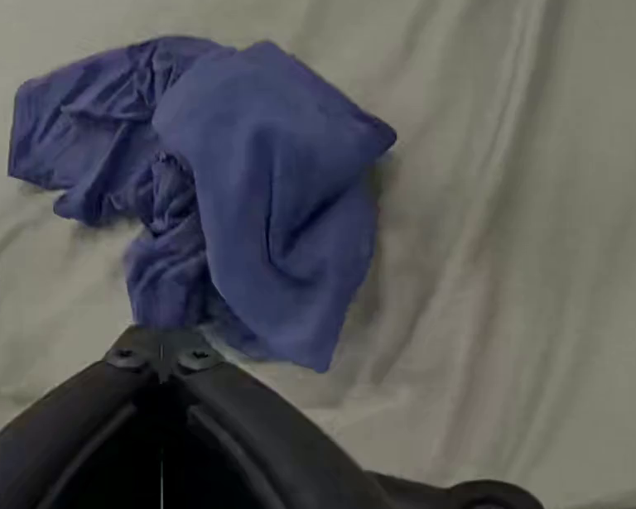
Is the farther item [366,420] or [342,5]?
[342,5]

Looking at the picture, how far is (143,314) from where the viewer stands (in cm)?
26.7

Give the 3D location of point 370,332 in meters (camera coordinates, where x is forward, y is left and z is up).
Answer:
(0.276, -0.031, -0.045)

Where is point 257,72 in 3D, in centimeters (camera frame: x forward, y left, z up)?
(26.4, 3.3, 10.7)

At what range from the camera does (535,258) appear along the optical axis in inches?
10.53

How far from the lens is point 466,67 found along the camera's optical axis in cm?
31.8

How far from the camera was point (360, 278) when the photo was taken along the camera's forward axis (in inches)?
10.45

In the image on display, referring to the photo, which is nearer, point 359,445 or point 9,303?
point 359,445

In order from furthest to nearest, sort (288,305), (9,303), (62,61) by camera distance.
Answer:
1. (62,61)
2. (9,303)
3. (288,305)

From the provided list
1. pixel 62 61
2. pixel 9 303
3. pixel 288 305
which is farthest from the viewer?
pixel 62 61

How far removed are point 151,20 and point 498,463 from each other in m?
0.49

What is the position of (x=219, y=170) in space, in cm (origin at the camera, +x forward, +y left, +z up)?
(23.6, 5.0, 4.3)

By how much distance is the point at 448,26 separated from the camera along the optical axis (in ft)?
1.09

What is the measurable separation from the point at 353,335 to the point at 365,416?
0.154 ft

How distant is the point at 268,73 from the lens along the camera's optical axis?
26.6 cm

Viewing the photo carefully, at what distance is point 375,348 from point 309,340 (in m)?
0.05

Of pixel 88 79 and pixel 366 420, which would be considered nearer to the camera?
pixel 366 420

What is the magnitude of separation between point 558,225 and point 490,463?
5.28 inches

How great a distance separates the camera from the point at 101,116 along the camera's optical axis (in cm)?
37.1

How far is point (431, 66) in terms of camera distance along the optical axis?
326 millimetres

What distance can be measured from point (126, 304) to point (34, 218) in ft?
0.47

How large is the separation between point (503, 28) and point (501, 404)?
254 millimetres

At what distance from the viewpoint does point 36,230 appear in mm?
360
